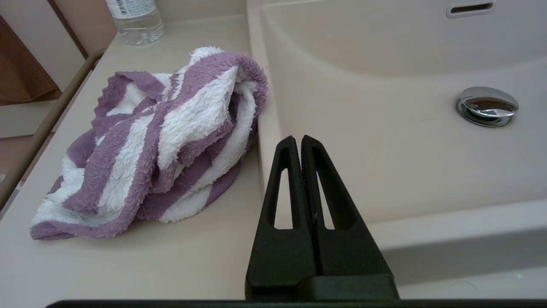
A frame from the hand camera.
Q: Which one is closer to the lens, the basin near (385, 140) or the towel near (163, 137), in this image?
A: That's the towel.
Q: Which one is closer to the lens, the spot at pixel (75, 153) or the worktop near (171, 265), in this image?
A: That's the worktop near (171, 265).
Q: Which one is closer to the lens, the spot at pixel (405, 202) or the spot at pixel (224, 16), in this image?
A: That's the spot at pixel (405, 202).
